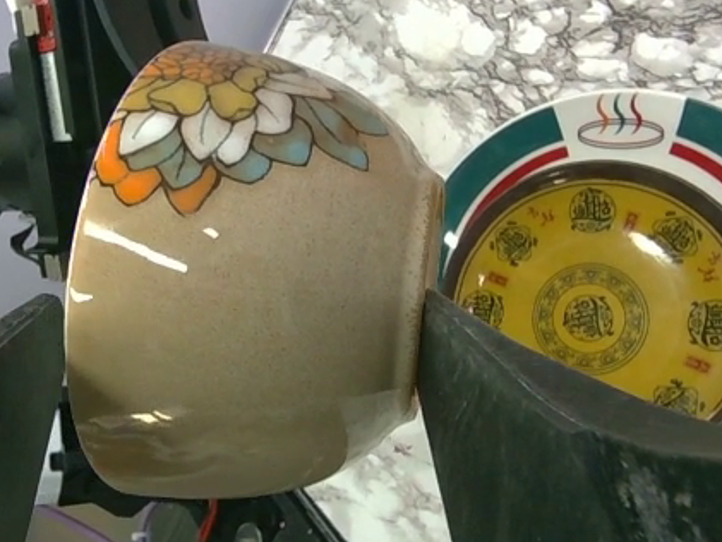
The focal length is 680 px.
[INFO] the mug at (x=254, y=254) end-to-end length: 9.5 centimeters
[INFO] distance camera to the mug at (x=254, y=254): 12.2 centimeters
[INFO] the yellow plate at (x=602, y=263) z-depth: 33.4 centimeters
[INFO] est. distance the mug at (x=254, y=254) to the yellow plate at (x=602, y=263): 27.4 centimeters
